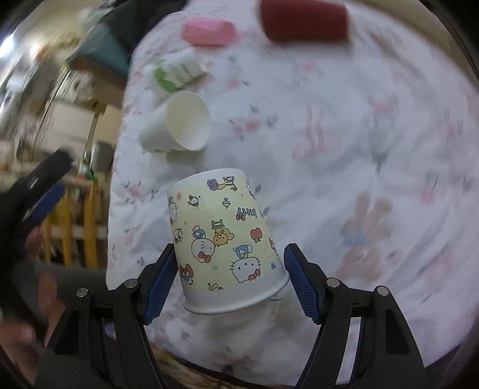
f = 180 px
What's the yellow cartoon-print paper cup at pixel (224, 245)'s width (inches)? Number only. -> 2.0
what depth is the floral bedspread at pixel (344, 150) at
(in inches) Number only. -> 5.7
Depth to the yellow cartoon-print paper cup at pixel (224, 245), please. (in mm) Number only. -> 84
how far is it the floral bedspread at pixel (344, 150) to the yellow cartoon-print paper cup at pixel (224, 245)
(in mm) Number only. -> 143
